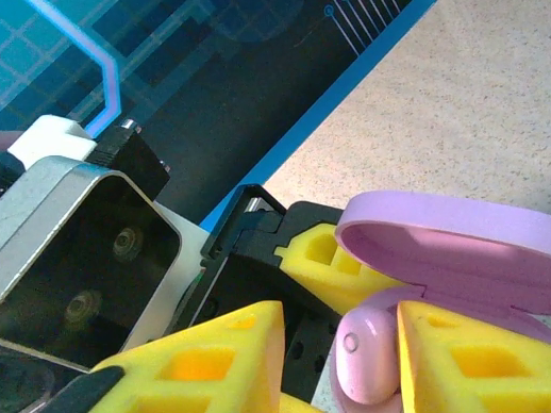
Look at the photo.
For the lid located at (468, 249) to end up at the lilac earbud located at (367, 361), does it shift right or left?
Left.

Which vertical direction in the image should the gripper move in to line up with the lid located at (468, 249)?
Up.

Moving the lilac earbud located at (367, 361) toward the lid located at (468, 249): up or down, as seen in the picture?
Up.

